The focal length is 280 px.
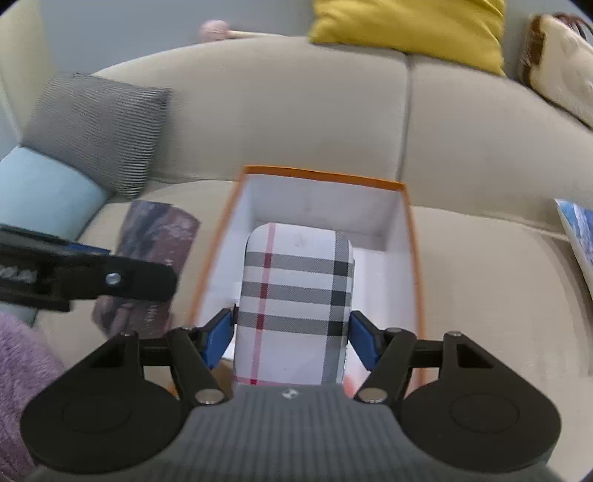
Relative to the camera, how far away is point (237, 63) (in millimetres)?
461

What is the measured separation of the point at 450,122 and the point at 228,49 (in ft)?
1.58

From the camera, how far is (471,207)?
0.51 m

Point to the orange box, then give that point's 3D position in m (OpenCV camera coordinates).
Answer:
(411,237), at (0.145, -0.018, 0.329)

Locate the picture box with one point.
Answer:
(158, 232)

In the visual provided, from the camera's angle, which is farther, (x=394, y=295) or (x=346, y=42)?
(x=346, y=42)

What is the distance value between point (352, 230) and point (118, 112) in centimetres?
54.2

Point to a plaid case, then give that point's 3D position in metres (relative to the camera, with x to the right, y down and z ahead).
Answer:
(297, 300), at (0.000, 0.023, 0.130)

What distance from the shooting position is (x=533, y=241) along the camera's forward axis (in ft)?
1.44

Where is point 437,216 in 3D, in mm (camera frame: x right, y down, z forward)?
(280, -70, 500)

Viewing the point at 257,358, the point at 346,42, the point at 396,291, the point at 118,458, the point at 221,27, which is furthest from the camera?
the point at 221,27

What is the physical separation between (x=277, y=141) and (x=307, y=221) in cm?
19.8

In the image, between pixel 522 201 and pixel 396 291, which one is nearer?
pixel 396 291

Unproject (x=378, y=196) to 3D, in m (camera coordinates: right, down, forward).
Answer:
(0.116, -0.078, 0.377)

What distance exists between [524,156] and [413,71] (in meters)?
0.30

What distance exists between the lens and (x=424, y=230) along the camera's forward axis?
473 millimetres

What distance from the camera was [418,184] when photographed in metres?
0.52

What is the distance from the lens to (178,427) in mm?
44

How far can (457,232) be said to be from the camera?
47.0 centimetres

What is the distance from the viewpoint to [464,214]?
510 mm
